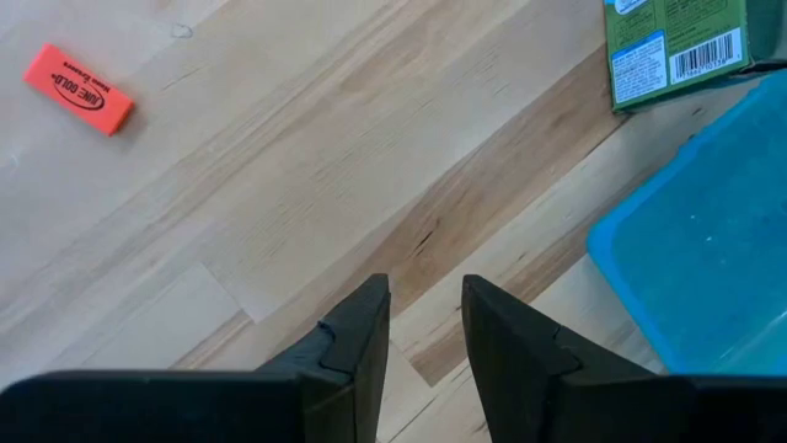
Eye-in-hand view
Does the small red eraser at (x=78, y=90) fit in 2 in of space side to side?
yes
